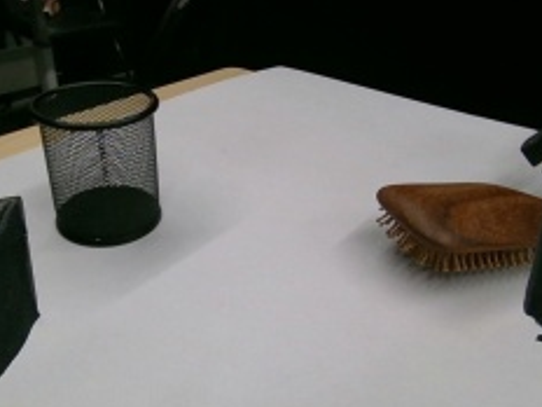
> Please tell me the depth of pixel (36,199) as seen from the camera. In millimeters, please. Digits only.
422
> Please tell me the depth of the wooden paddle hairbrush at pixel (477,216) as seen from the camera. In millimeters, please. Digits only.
349
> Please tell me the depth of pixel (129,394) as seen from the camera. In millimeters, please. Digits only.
262
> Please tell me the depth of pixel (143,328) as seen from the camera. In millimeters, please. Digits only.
303
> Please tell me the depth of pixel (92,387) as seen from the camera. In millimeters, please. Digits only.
263
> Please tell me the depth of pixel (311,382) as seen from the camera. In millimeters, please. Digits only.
278
